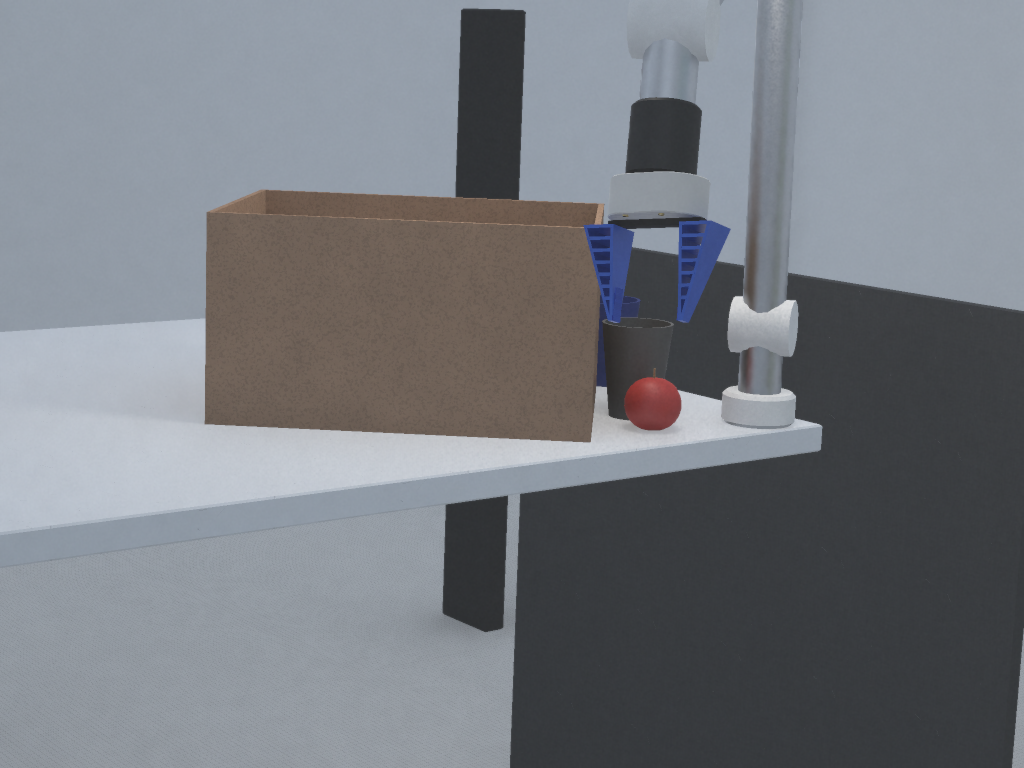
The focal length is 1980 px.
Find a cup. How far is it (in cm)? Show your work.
Position in the image: (633, 356)
Edge pixels: (605, 369), (666, 369)
Apparent size = 666 − 605 = 61 px
True size ≈ 6.6 cm
Depth = focal length × true size ÷ apparent size = 1980 × 6.6 ÷ 61 = 214.2 cm
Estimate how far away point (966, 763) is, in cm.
250.0
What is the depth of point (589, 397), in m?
2.020
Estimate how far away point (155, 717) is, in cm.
381.0
